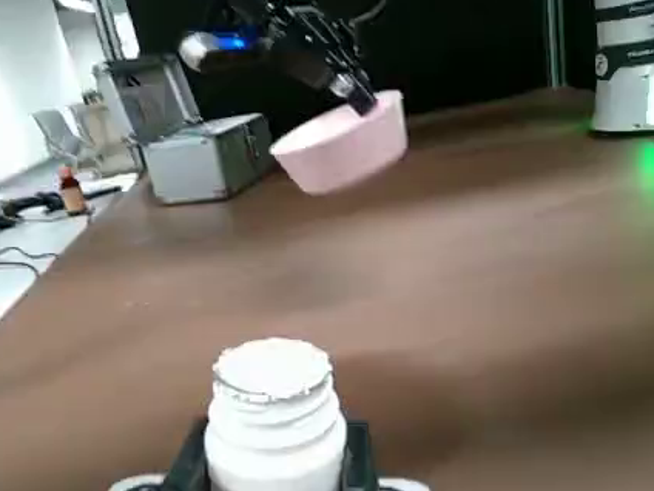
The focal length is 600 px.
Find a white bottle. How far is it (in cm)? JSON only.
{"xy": [275, 436], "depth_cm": 12.4}
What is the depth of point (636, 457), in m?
0.330
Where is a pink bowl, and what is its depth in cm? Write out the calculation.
Location: (340, 147)
Edge pixels: (287, 172), (405, 119)
Span in pixels = √((405 - 287)² + (172 - 119)²) = 129 px
Physical span ≈ 10.5 cm
Distance from the camera = focal length × physical span / span in pixels = 600 × 10.5 / 129 = 48.8 cm
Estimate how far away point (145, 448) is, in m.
0.427
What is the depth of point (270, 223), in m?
0.916
